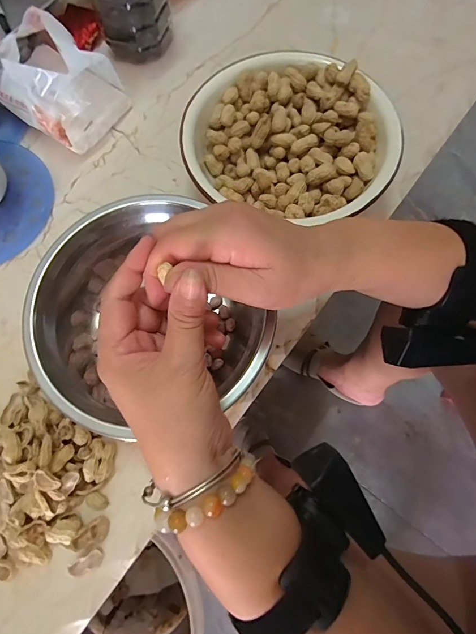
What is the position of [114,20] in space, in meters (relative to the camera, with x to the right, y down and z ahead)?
(-0.138, -0.332, 0.390)

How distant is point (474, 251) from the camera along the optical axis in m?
0.262

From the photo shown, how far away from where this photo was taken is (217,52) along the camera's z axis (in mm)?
437

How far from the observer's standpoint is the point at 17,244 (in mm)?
367

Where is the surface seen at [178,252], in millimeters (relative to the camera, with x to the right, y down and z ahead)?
(-34, -37, 205)

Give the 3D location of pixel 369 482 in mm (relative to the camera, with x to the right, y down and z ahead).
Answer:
(247, 312, 747)

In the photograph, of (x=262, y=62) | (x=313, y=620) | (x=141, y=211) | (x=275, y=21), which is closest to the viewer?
(x=313, y=620)

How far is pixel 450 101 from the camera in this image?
1.393 feet

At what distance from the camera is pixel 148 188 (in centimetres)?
38.8

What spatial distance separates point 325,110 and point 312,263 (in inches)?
8.71

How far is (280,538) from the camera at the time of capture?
22.1 centimetres

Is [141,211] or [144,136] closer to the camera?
[141,211]

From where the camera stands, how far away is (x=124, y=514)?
12.18 inches

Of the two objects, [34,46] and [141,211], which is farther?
[34,46]

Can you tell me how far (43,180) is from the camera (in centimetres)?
38.6

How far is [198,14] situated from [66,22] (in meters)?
0.168

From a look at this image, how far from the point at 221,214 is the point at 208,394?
3.90 inches

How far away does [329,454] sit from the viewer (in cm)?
25.6

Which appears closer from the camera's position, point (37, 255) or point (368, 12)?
point (37, 255)

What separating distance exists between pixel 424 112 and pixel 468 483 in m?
0.680

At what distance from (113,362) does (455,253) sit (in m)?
0.233

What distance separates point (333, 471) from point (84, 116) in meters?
0.403

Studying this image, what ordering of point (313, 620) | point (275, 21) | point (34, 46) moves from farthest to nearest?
1. point (275, 21)
2. point (34, 46)
3. point (313, 620)
